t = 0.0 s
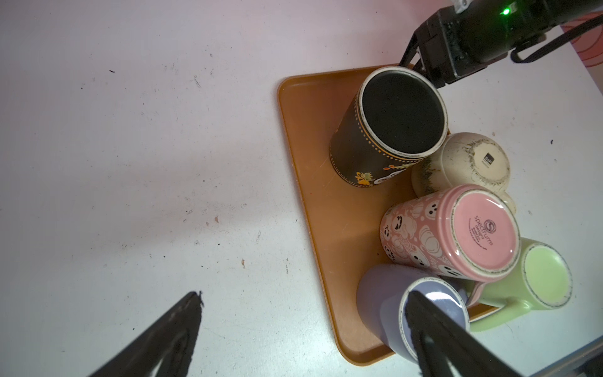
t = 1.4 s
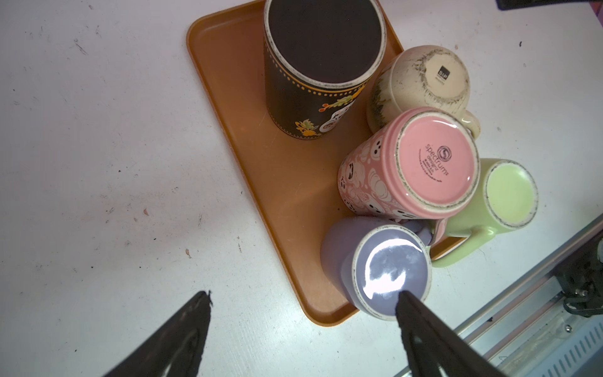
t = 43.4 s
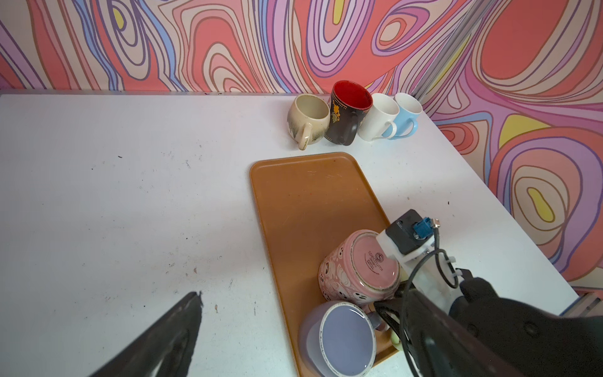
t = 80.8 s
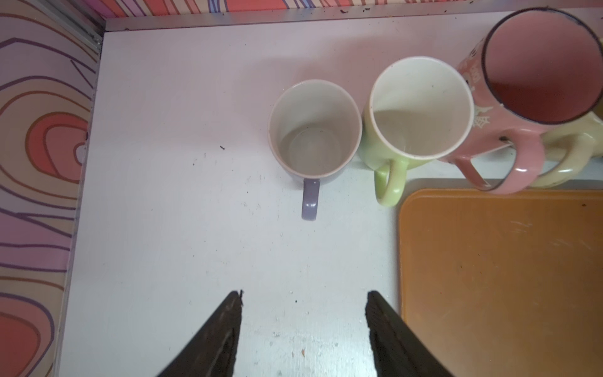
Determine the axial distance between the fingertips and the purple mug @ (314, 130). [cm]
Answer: 21.9
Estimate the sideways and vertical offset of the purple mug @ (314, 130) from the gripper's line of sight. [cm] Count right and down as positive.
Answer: (1.9, -2.3)
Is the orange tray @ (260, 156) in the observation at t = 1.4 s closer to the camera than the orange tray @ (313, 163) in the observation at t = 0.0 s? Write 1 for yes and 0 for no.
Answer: 1
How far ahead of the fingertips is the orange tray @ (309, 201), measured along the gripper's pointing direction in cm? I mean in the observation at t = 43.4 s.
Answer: 32.2
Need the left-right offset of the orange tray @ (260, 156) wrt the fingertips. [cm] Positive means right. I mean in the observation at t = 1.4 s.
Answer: -4.9
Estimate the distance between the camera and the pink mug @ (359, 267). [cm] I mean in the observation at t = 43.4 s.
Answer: 27.5
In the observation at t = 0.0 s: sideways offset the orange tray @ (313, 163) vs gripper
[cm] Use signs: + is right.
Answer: 1.9
